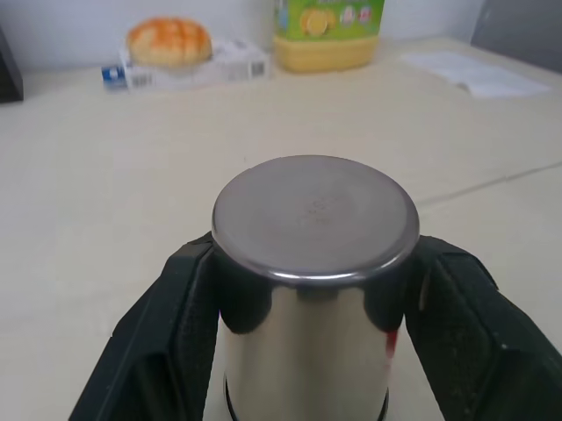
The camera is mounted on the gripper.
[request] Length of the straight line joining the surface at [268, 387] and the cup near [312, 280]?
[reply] 4.1 centimetres.
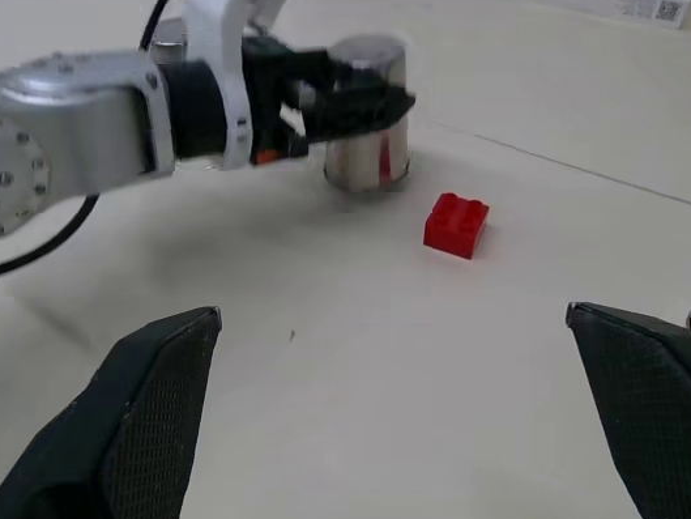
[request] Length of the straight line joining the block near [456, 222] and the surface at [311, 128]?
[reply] 10.0 centimetres.
